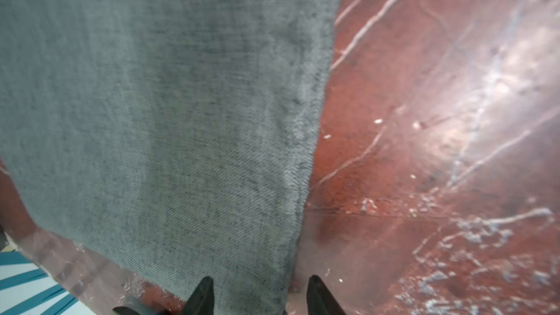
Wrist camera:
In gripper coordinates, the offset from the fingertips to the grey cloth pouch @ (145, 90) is 5.1 centimetres left, 7.4 centimetres up and 3.6 centimetres forward.
